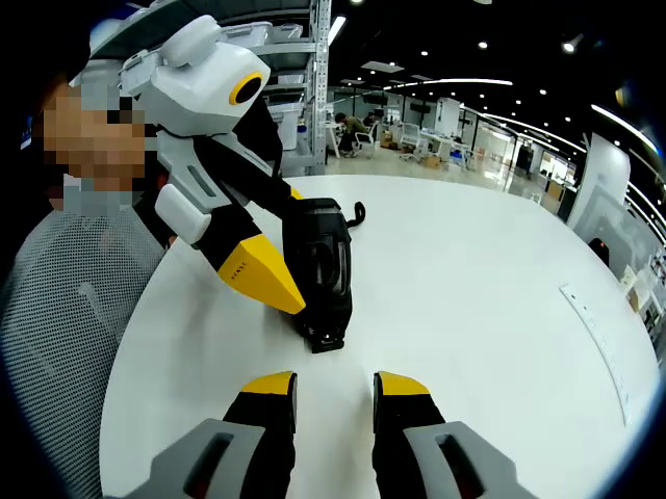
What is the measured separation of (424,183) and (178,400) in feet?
1.989

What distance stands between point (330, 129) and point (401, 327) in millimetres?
3332

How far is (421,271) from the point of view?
228mm

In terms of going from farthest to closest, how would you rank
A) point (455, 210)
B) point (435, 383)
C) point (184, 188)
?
point (455, 210), point (435, 383), point (184, 188)

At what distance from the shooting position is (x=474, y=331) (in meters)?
0.167

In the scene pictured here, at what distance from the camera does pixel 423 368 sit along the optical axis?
14.1 cm

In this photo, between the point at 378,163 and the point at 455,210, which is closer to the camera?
the point at 455,210

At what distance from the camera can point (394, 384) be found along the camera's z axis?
89 mm

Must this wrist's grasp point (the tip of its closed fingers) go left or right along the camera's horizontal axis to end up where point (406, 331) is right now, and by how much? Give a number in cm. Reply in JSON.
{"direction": "right", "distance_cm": 5.3}

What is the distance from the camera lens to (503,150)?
366.6 centimetres

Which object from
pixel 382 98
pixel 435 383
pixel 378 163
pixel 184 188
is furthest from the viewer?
pixel 382 98

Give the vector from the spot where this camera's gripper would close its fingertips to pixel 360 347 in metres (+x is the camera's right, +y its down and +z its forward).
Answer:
(0.014, 0.000, 0.030)

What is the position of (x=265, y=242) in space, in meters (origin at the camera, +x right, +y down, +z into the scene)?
(-0.036, -0.011, 0.109)

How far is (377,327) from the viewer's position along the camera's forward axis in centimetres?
17.0

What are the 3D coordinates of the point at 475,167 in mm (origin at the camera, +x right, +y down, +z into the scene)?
(3099, -2177, 3873)

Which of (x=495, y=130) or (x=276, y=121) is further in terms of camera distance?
(x=495, y=130)

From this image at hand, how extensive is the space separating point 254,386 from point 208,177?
0.111m

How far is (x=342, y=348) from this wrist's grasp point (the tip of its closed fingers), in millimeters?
29

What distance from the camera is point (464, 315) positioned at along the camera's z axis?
181mm

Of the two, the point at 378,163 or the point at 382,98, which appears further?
the point at 382,98

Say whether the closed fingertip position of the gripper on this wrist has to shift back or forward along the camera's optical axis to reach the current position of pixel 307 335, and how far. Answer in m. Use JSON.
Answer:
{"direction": "forward", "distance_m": 0.026}

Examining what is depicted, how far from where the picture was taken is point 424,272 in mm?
227

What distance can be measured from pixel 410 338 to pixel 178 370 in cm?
18.5

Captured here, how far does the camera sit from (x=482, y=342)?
156 mm

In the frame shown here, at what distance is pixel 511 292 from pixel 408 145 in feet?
14.932

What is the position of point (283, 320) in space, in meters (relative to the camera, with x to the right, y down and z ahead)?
(-0.043, 0.045, 0.172)

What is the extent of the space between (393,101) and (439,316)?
20.251 ft
